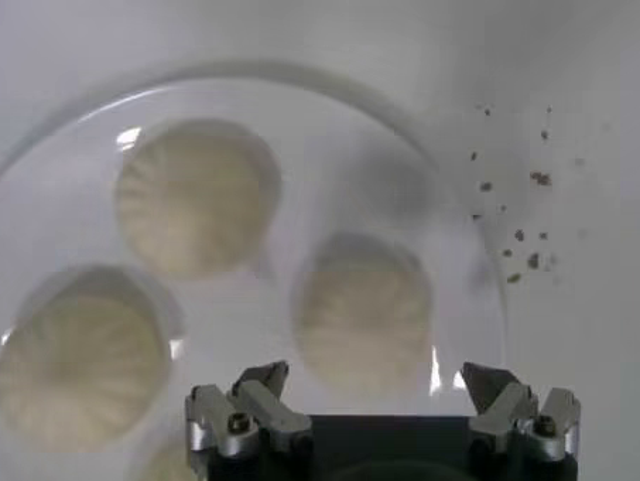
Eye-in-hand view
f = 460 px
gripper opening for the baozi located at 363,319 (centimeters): 8
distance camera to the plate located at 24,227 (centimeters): 25
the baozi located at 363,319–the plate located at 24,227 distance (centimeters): 20
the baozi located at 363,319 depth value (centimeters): 29
